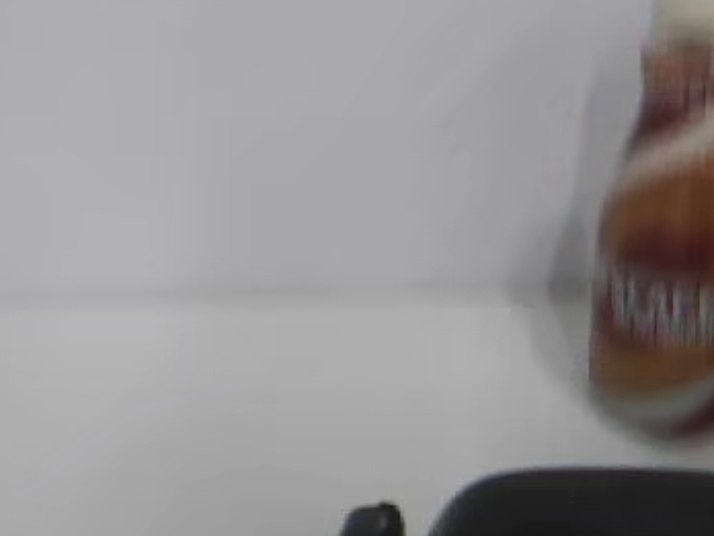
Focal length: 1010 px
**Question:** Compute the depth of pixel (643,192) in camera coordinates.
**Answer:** About 31.1 centimeters.

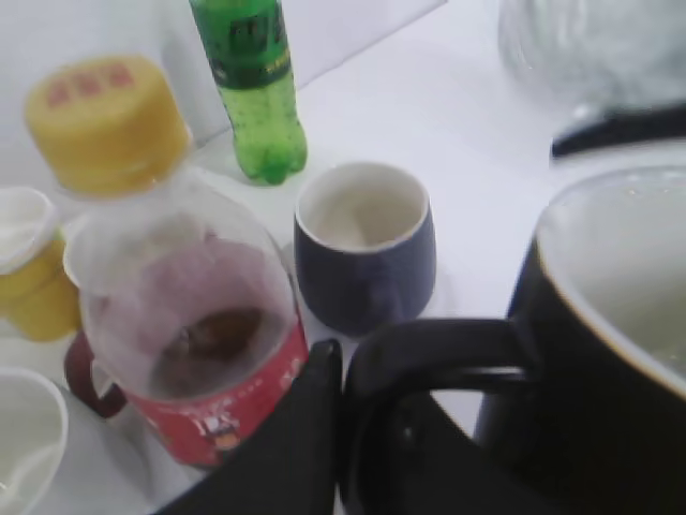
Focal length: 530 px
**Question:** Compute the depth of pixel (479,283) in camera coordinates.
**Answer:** About 35.2 centimeters.

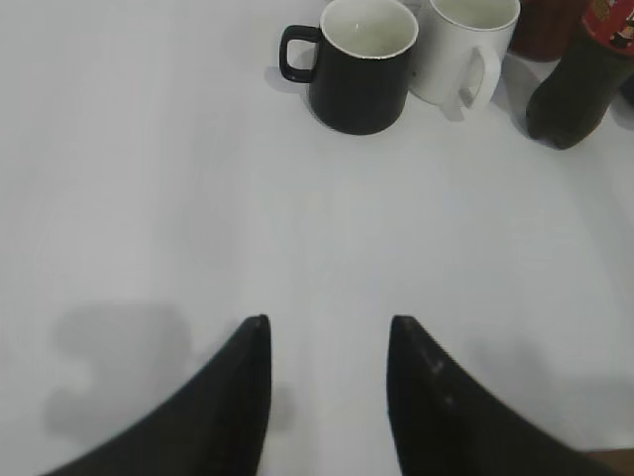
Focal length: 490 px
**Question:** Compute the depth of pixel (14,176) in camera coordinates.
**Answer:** About 39.4 centimeters.

